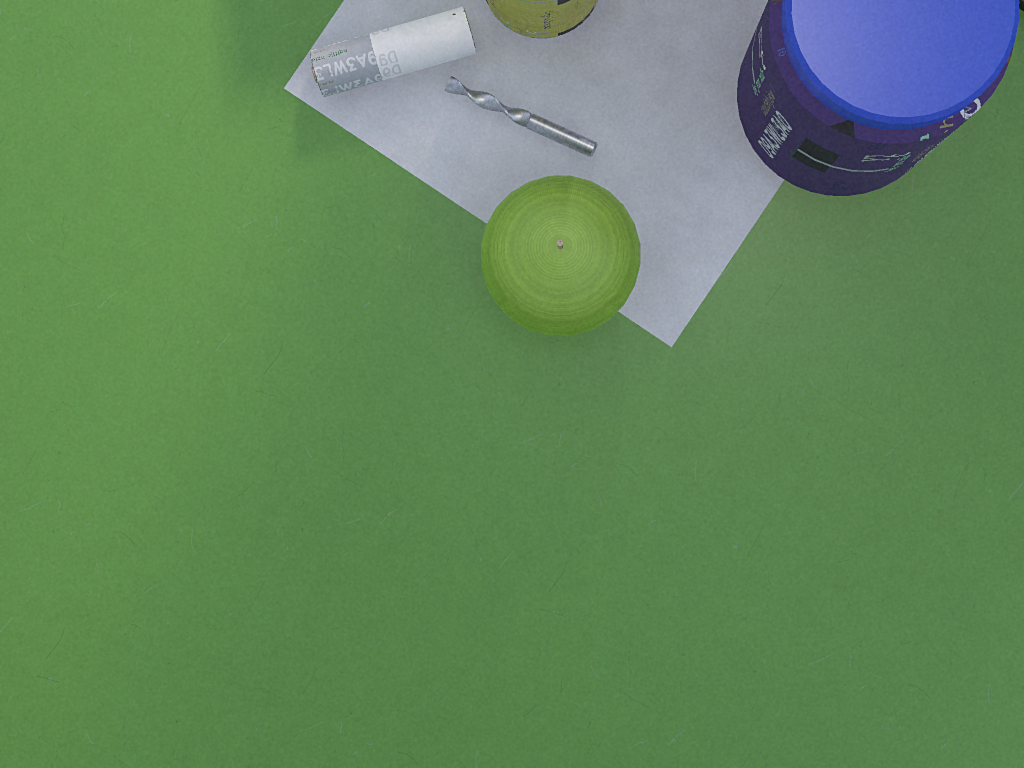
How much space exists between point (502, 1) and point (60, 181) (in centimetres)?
21.4

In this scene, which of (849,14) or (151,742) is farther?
(151,742)

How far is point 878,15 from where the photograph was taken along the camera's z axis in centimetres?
59.7

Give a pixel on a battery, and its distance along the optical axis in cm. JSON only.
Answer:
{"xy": [392, 52], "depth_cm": 72.8}

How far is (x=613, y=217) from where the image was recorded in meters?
0.689

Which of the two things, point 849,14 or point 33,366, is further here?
point 33,366

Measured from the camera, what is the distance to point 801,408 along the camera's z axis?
0.735 meters

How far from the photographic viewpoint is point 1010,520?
0.730 meters

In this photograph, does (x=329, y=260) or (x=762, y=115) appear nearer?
(x=762, y=115)

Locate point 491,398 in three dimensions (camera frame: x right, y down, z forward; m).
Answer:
(-0.009, 0.006, 0.740)

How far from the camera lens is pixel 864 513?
73.2 centimetres

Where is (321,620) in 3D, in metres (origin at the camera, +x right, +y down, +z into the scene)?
(-0.083, 0.103, 0.738)

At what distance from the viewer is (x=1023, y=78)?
0.740 m

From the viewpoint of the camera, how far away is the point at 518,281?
68.6 centimetres

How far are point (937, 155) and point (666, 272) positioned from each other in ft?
0.424

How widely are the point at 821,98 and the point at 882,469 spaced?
0.195 metres

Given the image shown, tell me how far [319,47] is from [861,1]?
259 mm

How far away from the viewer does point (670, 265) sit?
2.429 feet
